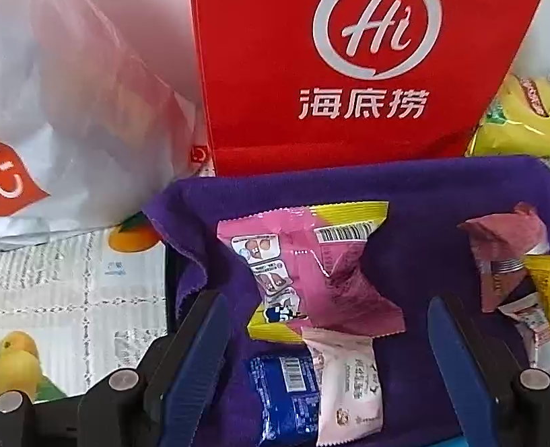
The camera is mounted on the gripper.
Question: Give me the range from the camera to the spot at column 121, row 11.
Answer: 306 millimetres.

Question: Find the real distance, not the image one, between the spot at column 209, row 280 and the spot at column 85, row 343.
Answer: 104 millimetres.

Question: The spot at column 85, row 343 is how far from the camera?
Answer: 267 millimetres.

